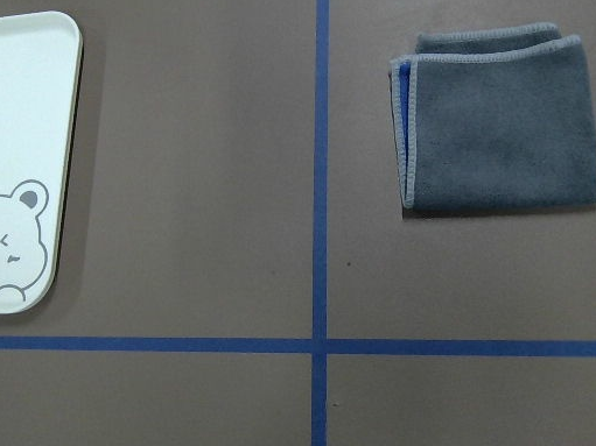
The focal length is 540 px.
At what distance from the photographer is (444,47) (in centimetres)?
40.1

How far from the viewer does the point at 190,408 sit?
0.37 meters

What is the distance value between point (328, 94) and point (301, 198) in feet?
0.28

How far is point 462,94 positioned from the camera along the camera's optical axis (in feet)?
1.28

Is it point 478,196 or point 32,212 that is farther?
point 32,212

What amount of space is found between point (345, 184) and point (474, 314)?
0.13 meters

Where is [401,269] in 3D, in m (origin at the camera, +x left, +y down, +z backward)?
(-0.071, 0.032, -0.373)

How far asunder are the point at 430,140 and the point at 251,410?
22.4 centimetres

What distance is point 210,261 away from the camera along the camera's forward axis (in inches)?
15.60

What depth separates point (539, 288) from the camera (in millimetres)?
357

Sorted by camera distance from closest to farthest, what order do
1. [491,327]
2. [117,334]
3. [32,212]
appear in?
[491,327] < [117,334] < [32,212]

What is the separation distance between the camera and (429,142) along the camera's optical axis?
0.38 m

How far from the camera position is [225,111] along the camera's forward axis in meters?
0.43

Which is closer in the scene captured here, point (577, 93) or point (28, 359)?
point (577, 93)

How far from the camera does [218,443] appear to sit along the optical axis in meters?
0.36

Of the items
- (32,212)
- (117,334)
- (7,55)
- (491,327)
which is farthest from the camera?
(7,55)

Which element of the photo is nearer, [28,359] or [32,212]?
[28,359]

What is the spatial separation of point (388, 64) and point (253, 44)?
0.362 ft

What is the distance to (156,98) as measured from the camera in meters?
0.44

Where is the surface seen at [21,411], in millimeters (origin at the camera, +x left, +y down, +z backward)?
(204, 140, -388)

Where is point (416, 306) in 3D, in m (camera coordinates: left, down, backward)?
(-0.080, 0.056, -0.365)

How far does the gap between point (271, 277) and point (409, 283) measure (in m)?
0.10

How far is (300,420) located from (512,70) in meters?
0.28
